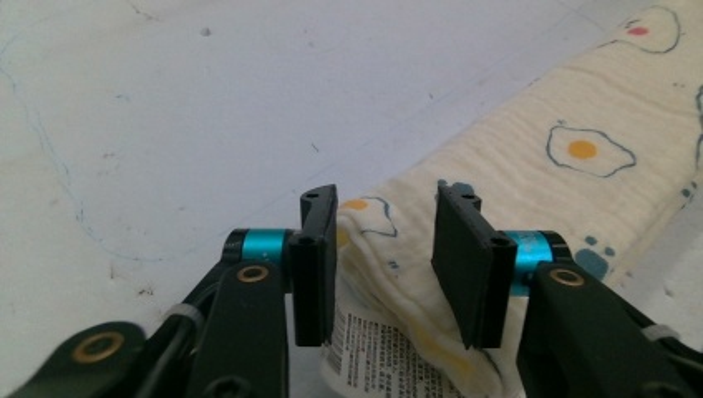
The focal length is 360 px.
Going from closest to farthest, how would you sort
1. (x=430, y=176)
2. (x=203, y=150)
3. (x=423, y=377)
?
(x=423, y=377)
(x=430, y=176)
(x=203, y=150)

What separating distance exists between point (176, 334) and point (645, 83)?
0.20m

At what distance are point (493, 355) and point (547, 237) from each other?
29mm

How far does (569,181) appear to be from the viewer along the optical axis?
0.400ft

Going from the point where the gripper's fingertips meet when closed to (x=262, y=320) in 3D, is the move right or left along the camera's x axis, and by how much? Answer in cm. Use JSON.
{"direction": "left", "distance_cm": 2.4}

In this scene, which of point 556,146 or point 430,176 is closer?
point 430,176

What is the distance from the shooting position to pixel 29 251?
0.423 ft

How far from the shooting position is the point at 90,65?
0.18 m

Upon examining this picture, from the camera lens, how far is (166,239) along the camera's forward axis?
0.13 metres

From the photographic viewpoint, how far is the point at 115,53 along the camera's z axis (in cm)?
18.5

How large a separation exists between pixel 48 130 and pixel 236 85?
83mm

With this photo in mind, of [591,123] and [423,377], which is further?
[591,123]

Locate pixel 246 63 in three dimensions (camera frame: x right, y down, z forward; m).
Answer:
(-0.055, -0.070, 0.185)

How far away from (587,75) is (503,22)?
0.253 feet

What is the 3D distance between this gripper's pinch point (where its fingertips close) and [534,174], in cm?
5.7

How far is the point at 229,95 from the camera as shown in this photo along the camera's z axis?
0.568 ft

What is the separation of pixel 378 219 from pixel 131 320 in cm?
8.9

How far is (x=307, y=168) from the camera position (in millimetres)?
153

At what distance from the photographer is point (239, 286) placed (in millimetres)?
65

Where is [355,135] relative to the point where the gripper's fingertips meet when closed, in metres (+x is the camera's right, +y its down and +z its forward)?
(-0.008, -0.036, 0.050)

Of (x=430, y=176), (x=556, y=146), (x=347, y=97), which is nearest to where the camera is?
(x=430, y=176)

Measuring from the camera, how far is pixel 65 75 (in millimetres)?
175

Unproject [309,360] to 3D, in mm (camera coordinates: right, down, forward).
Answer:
(-14, 51, 114)

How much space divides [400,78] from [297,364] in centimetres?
14.1

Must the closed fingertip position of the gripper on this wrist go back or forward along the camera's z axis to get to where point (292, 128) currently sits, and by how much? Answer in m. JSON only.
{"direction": "forward", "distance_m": 0.050}

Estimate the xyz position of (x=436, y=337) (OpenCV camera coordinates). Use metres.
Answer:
(0.020, 0.032, 0.083)

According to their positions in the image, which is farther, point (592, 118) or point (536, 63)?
point (536, 63)
